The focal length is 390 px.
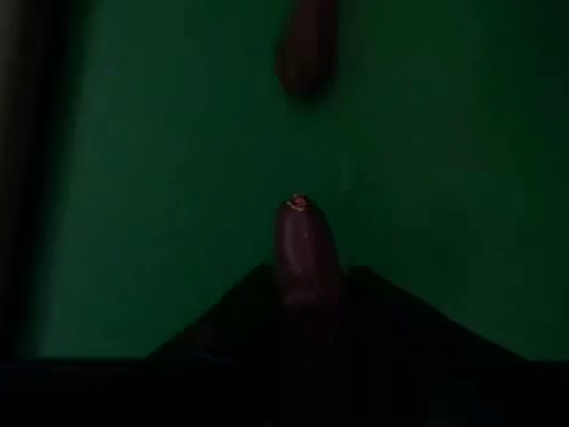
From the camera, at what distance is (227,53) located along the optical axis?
19.6 centimetres

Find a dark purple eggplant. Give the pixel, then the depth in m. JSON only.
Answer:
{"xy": [304, 247], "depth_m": 0.107}

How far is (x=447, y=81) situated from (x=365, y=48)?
1.63 inches

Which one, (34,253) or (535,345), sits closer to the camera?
(535,345)

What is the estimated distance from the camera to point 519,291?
0.177m

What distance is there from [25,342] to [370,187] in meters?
0.215

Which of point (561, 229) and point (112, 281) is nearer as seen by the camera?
point (561, 229)

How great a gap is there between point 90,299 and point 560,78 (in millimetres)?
260

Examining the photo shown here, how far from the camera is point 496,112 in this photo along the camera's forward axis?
0.176 meters

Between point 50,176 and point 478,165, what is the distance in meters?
0.223

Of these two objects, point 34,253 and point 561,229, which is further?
point 34,253

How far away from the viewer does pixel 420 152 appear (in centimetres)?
18.2

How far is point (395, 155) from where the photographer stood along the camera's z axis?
18.4 cm

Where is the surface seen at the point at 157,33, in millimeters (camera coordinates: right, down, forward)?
(-67, -95, 201)

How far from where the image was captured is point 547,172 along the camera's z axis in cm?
17.3

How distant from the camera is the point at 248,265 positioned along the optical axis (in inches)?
7.76

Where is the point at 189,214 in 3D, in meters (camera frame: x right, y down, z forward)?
(-0.050, 0.000, 0.201)

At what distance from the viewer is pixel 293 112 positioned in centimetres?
19.1
